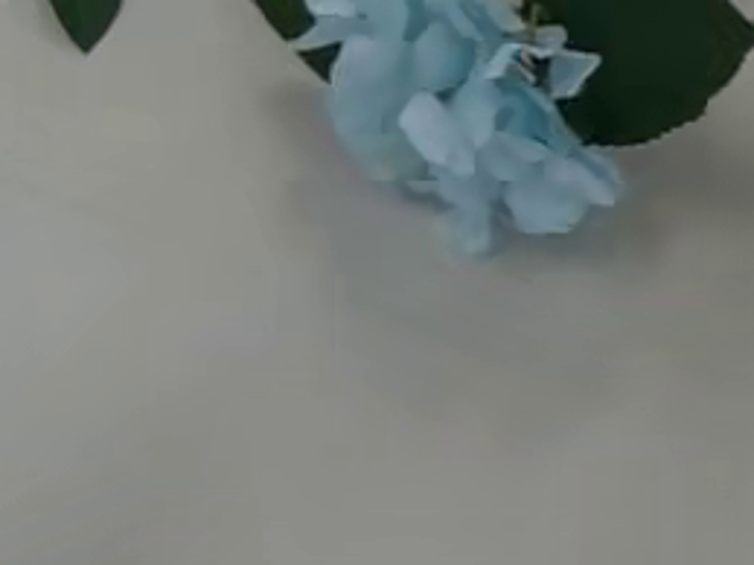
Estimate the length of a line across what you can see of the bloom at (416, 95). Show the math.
True size ≈ 9.0 cm
Edge pixels: (352, 149), (516, 13)
Apparent size = √((516 - 352)² + (149 - 13)²) = 213 px
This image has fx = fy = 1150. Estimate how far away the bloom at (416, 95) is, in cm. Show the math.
Depth = focal length × true size / apparent size = 1150 × 9.0 / 213 = 48.6 cm
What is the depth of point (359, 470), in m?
0.432
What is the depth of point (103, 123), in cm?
52.0
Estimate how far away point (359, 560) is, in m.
0.412
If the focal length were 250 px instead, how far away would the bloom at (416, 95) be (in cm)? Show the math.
Depth = focal length × true size / apparent size = 250 × 9.0 / 213 = 10.6 cm
